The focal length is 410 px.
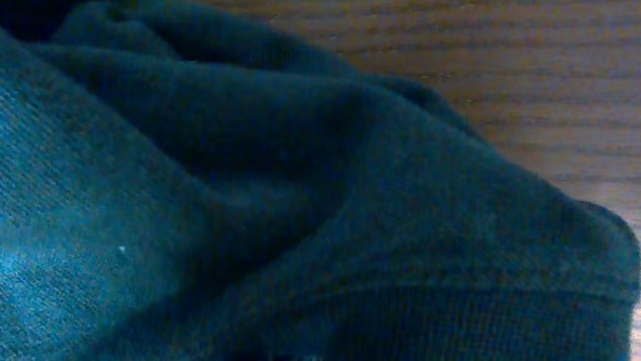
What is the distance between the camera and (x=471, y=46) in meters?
0.087

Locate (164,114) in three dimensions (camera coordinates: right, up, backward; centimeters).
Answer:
(-3.4, 1.5, -8.7)

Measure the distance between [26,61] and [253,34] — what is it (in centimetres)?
4.6

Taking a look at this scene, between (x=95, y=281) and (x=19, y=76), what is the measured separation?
1.62 inches

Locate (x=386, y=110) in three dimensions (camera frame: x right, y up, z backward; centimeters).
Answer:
(1.4, 1.4, -8.6)

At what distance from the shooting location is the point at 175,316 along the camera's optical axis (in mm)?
77

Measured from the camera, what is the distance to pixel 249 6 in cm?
9.3

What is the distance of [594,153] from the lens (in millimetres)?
89

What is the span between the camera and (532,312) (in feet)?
0.255

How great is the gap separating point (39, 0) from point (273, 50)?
0.211 ft

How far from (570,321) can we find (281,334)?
55 millimetres

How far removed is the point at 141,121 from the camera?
0.087 meters

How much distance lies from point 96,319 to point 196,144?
42 millimetres

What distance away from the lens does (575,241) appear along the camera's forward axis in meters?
0.081

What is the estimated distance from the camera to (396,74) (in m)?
0.091

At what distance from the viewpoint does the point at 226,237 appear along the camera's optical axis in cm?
7.8

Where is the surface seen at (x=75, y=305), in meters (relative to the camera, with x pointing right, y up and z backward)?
(-0.051, -0.026, -0.079)

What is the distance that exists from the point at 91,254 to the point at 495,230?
0.257 ft
